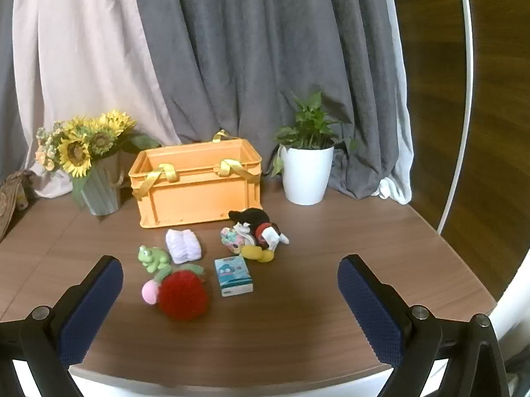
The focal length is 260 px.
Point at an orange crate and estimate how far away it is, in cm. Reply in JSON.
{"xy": [203, 181], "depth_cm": 55.8}
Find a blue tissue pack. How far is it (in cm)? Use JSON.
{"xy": [231, 269], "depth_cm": 42.2}
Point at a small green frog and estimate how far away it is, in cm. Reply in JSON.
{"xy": [153, 258], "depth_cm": 45.6}
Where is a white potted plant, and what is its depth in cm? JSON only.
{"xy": [309, 141], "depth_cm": 62.2}
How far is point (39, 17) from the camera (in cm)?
52.3
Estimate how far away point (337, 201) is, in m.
0.658
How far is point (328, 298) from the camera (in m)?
0.374
